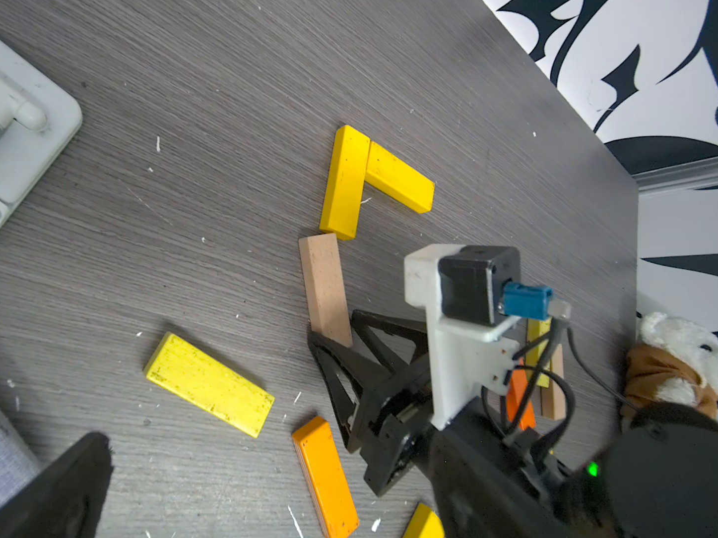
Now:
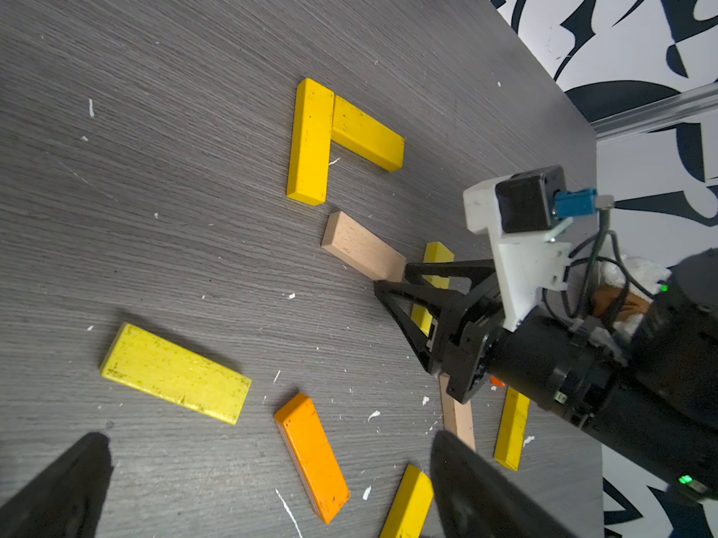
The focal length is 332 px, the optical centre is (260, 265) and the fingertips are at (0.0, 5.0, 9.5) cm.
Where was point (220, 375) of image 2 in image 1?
[246, 390]
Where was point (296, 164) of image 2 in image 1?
[330, 202]
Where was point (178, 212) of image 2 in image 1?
[222, 238]
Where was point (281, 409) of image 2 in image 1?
[299, 429]
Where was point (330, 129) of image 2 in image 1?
[364, 171]
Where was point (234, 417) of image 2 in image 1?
[256, 430]
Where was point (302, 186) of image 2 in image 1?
[334, 222]
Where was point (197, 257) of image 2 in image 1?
[234, 279]
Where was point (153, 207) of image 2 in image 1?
[201, 231]
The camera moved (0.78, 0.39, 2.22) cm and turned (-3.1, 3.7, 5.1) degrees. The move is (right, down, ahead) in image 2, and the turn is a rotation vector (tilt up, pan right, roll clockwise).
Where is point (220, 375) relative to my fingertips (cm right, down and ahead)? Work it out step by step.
Match in image 1: (246, 390)
Lens distortion: small
With the camera's turn undone = (246, 390) rotated by (3.1, -3.7, -5.1) degrees = (235, 372)
Shift in x = 235 - 220 = 15 px
Pixels from centre = 235 - 260 = -25 px
Depth = (focal length · move right - pixels from centre · move ahead) / shift = (332 · 0.78 - (-25) · 2.22) / 15 = (258.96 - (-55.5)) / 15 = 314.46 / 15 = 21.0 cm
Right of the camera ≈ -2.6 cm
Down from the camera ≈ 6.5 cm
From the fingertips = (right, down, depth) - fingertips = (-2.6, 6.5, 21.0) - (0.0, 5.0, 9.5) = (-2.6, 1.5, 11.5) cm
Between the fingers? no
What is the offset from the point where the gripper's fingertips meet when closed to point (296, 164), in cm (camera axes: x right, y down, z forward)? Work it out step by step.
Match in image 1: (330, 202)
Lens distortion: small, but non-square pixels can throw off triangulation
Depth by eye ≈ 25.0 cm
Right of the camera ≈ 2.7 cm
Down from the camera ≈ -7.1 cm
From the fingertips = (right, down, depth) - fingertips = (2.7, -7.1, 25.0) - (0.0, 5.0, 9.5) = (2.7, -12.1, 15.5) cm
Between the fingers? no
